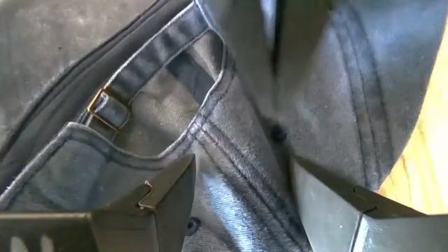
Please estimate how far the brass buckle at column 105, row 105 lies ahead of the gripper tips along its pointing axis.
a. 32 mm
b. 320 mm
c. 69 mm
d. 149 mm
a
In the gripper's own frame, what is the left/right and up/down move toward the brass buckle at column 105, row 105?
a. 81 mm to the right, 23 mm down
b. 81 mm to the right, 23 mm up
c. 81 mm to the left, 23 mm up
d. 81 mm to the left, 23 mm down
c
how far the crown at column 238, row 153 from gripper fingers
10 mm
